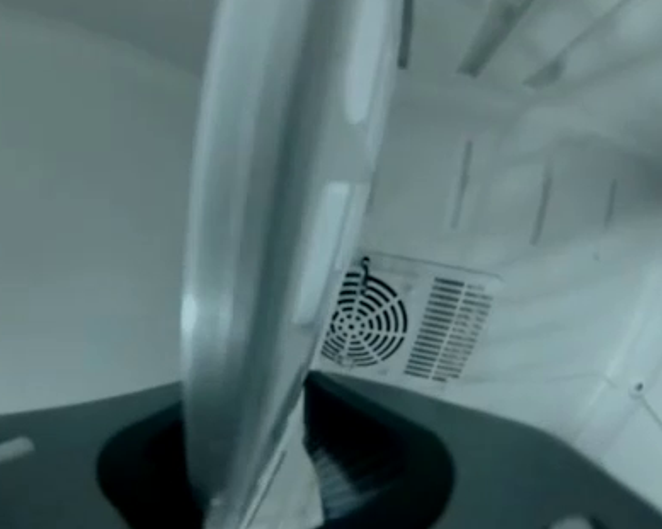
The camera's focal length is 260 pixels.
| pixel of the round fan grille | (x=363, y=320) |
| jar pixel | Not found. |
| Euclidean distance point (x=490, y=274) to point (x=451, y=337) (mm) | 53 |
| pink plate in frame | N. |
